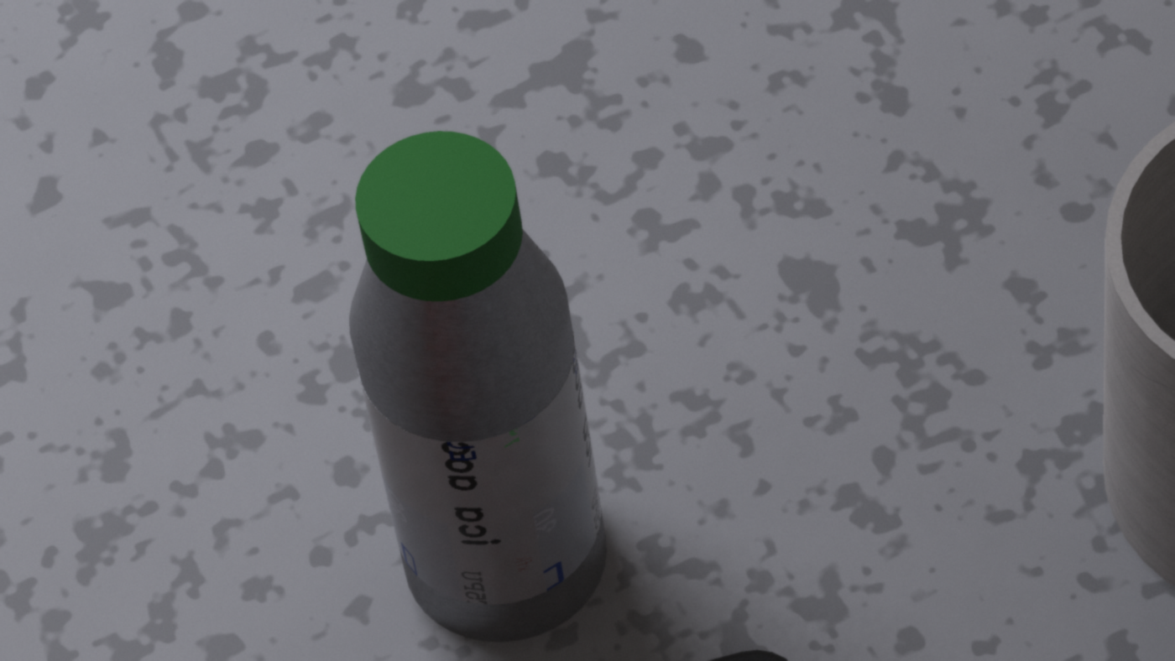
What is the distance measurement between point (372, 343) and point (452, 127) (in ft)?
0.510

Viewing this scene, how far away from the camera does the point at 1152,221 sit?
90.0cm

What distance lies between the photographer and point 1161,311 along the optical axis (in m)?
0.930

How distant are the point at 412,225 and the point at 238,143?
182 mm

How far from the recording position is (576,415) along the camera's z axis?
0.885 m

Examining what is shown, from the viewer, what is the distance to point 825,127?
39.18 inches

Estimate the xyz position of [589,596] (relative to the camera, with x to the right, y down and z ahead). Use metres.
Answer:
(0.000, 0.055, 0.930)

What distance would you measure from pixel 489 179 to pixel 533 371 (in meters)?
0.042

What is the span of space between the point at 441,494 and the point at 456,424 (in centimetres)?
2.7

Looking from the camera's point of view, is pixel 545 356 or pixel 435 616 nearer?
pixel 545 356

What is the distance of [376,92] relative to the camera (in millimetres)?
1012

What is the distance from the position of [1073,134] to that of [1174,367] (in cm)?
14.0

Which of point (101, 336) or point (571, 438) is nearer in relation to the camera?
point (571, 438)

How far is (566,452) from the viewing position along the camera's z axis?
2.908 ft

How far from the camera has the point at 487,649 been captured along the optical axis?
3.038 ft

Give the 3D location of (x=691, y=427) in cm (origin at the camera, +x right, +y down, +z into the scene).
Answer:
(2.2, 2.0, 95.3)

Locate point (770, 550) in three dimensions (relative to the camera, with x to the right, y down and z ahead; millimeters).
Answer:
(38, 46, 934)

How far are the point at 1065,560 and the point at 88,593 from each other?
0.203 m

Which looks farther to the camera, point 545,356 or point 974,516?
point 974,516

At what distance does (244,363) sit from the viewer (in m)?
0.972

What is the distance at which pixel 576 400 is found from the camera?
2.894 ft
